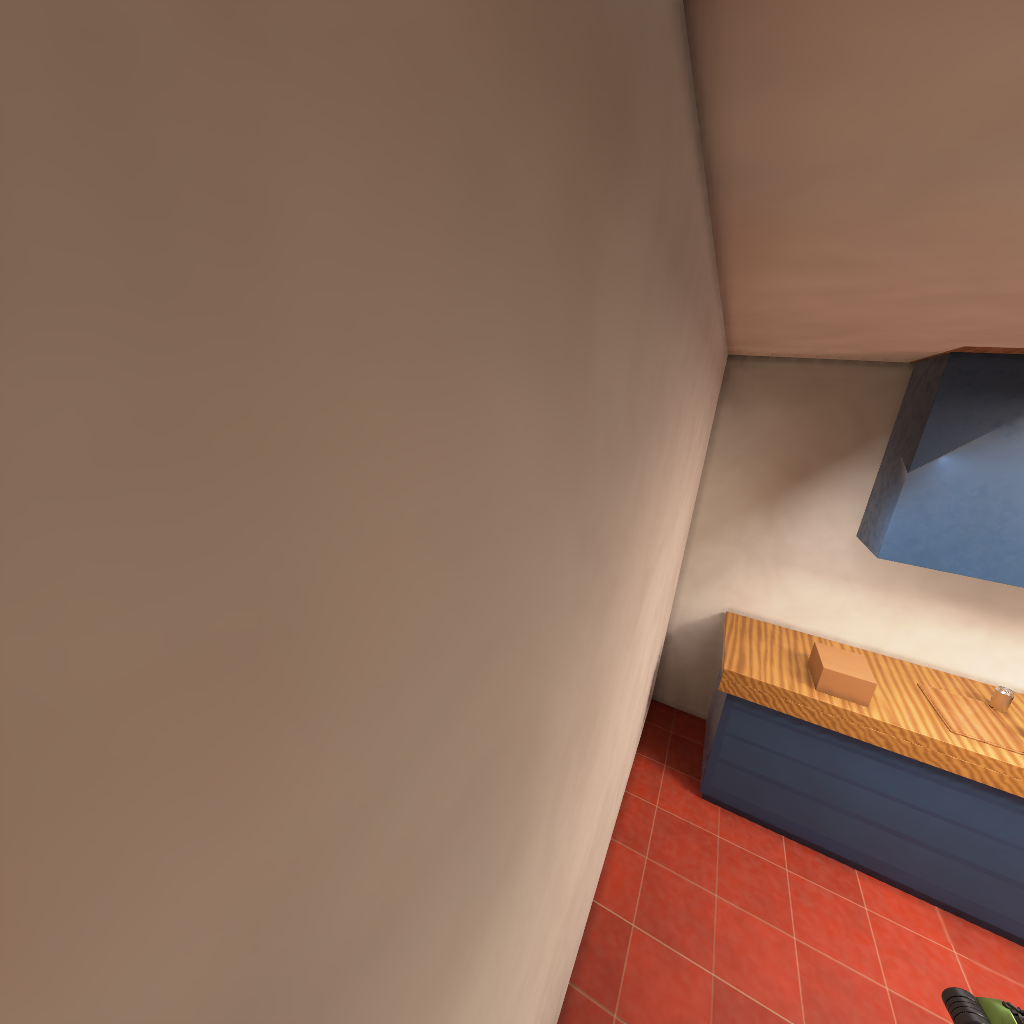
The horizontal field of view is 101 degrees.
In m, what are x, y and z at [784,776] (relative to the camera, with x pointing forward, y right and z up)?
(2.278, 1.481, -1.438)

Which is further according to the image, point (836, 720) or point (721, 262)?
point (836, 720)

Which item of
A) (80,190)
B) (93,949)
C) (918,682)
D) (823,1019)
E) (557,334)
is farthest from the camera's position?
(918,682)

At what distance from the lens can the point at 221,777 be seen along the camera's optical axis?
12.7 centimetres

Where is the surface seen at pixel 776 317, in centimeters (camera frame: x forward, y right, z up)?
(151.9, 95.9, 70.5)

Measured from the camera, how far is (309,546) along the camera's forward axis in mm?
138

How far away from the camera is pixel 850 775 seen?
212.8 centimetres

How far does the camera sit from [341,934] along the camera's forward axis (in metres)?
0.201

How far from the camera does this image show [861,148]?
54.3 centimetres

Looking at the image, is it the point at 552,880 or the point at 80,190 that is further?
the point at 552,880

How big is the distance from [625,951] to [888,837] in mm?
1460

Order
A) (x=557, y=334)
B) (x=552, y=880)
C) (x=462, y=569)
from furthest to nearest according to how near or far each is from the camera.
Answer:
(x=552, y=880), (x=557, y=334), (x=462, y=569)

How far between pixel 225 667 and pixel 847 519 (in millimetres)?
3196

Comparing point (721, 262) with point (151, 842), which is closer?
point (151, 842)

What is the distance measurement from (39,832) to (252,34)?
184 millimetres

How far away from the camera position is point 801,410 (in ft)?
8.267

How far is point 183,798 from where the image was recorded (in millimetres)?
118

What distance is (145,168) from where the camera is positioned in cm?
8.4

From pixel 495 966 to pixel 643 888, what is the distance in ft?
6.942

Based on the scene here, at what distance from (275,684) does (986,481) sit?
2.809 metres

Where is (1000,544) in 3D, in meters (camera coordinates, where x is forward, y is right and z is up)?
(1.895, 2.209, -0.147)

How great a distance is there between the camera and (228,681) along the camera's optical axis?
0.123m

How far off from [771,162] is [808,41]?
219 millimetres
